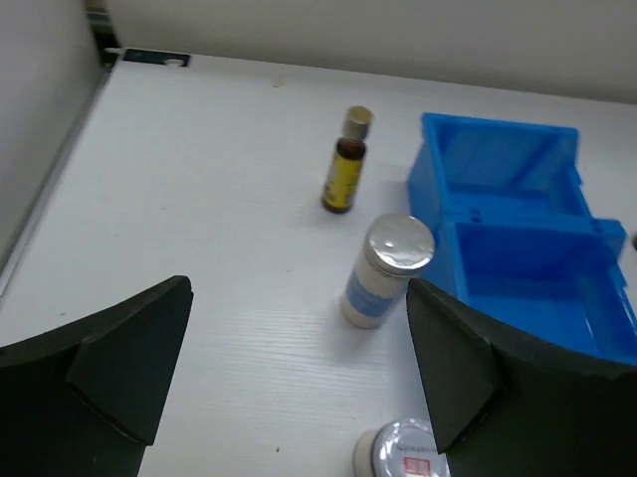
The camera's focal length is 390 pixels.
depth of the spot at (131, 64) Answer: 64.3 cm
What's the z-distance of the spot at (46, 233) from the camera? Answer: 46.5 cm
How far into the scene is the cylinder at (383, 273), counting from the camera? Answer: 33.1 cm
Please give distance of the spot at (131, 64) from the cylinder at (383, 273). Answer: 57.5 cm
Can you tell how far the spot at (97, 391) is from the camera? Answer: 8.7 cm
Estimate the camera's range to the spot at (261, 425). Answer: 38.1 cm
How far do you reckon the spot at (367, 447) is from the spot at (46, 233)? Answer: 43.4 cm
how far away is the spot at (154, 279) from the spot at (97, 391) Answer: 38.6 cm
